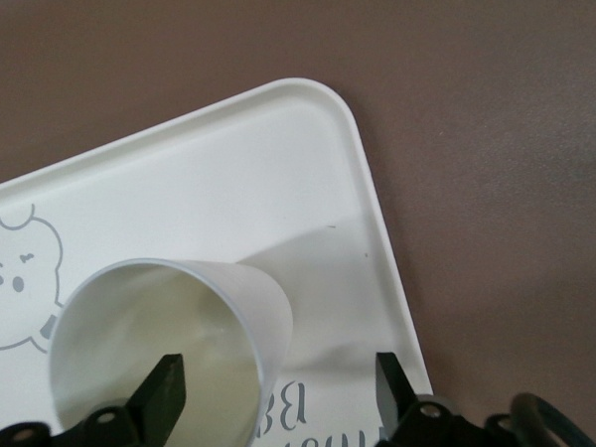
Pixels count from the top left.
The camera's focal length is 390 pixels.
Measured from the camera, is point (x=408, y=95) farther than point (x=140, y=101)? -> No
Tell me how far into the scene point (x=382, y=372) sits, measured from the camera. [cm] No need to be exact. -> Point (x=382, y=372) sits 13 centimetres from the camera.
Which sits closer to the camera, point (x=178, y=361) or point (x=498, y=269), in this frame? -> Point (x=178, y=361) and point (x=498, y=269) differ in depth, and the closer of them is point (x=178, y=361).
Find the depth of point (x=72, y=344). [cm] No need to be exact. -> Looking through the camera, point (x=72, y=344) is about 13 centimetres away.
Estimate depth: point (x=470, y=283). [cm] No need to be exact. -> From the lens, point (x=470, y=283) is about 18 centimetres away.
